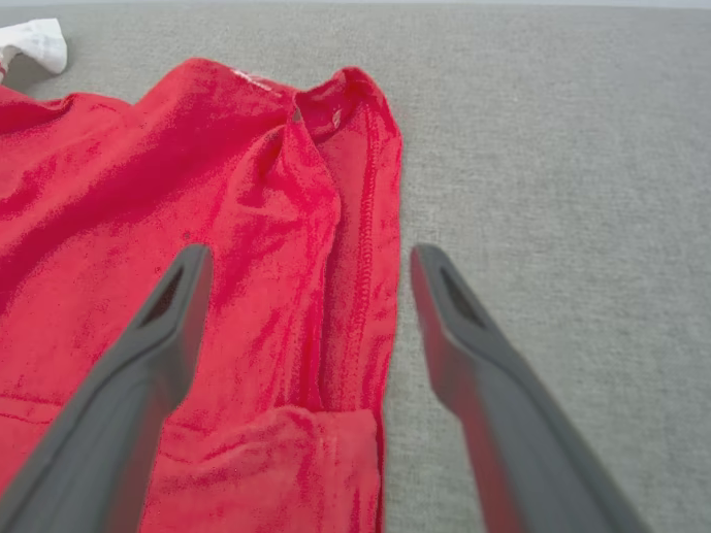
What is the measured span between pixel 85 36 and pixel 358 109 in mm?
224

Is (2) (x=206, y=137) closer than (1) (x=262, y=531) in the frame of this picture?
No

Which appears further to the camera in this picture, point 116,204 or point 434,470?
point 116,204

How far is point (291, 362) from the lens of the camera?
0.541 ft

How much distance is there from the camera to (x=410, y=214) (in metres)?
0.211

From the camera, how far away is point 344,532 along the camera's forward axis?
141 millimetres

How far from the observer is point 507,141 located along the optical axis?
0.240m

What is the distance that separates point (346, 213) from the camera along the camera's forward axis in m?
0.210

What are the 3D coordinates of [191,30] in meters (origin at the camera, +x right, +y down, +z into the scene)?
(-0.113, -0.163, 0.327)

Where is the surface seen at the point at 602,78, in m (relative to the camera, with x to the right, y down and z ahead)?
(0.132, -0.101, 0.274)

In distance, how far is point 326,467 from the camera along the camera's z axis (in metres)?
0.147

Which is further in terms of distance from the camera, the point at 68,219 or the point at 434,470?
the point at 68,219

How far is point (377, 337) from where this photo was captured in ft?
0.576

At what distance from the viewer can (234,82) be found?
0.719 ft

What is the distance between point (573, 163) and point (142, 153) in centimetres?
18.8

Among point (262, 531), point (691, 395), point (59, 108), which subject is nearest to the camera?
point (262, 531)

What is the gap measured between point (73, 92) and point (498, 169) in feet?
0.789

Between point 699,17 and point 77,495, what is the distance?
1.384 ft

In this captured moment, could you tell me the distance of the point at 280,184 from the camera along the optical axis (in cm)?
21.4

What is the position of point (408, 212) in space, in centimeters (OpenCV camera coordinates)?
(2.1, -2.3, 21.1)

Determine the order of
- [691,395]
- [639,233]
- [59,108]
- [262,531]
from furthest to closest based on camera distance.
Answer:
[59,108] → [639,233] → [691,395] → [262,531]

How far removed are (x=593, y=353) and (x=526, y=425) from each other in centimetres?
12.1

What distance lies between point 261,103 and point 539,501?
20.4 centimetres
